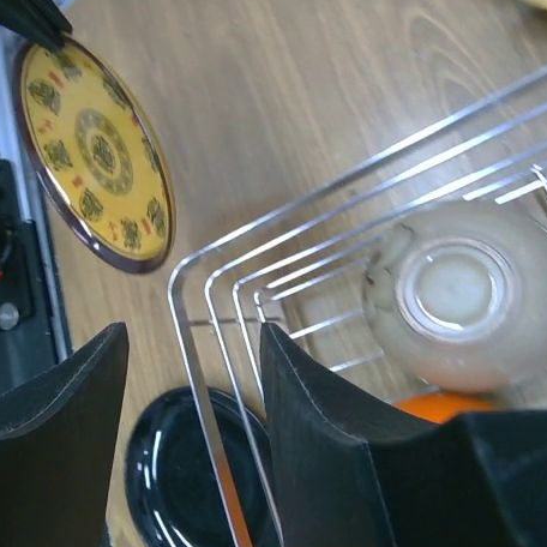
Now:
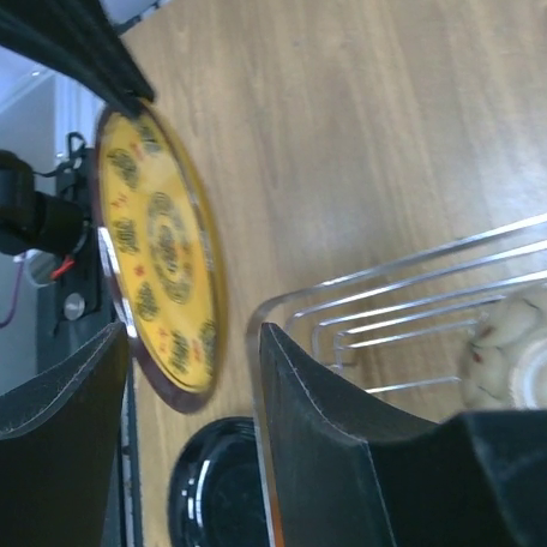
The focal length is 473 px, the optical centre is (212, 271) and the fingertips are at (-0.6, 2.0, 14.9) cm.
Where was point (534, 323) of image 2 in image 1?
[409, 241]
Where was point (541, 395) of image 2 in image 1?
[422, 300]
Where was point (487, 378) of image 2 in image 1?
[380, 296]
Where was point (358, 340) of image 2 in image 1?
[277, 291]
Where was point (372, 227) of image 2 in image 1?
[277, 192]
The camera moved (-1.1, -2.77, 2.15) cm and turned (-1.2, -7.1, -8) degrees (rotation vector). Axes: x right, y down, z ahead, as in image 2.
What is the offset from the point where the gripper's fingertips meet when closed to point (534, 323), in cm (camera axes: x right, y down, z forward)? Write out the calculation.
Same point in image 1: (409, 241)
Lens distortion: small
Without the rotation = (409, 241) rotated by (1.2, 7.1, 8) degrees = (485, 263)
Shift in y = 263 - 323 = -60 px
Pixels from centre = 263 - 271 = -8 px
Depth = (focal length * move down - pixels from centre * move ahead) / shift = (473 * (-2.77) - (-8) * 2.15) / (-60) = (-1310.21 - (-17.2)) / (-60) = -1293.01 / (-60) = 21.6 cm
Right of the camera ~ 15.0 cm
Down from the camera ~ 2.4 cm
From the fingertips = (right, down, depth) - fingertips = (15.0, 2.4, 21.6) - (-0.6, 2.0, 14.9) = (15.6, 0.4, 6.7) cm
Would the fingertips close on that exact spot? no
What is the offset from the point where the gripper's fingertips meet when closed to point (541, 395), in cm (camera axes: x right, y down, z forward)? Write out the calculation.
Same point in image 1: (422, 300)
Lens distortion: small
Without the rotation = (422, 300) rotated by (1.2, 7.1, 8) degrees = (490, 327)
Shift in y = 327 - 395 = -68 px
Pixels from centre = 327 - 271 = 56 px
Depth = (focal length * move down - pixels from centre * move ahead) / shift = (473 * (-2.77) - 56 * 2.15) / (-68) = (-1310.21 - 120.4) / (-68) = -1430.61 / (-68) = 21.0 cm
Right of the camera ~ 14.9 cm
Down from the camera ~ 5.6 cm
From the fingertips = (right, down, depth) - fingertips = (14.9, 5.6, 21.0) - (-0.6, 2.0, 14.9) = (15.5, 3.6, 6.1) cm
Would the fingertips close on that exact spot? no
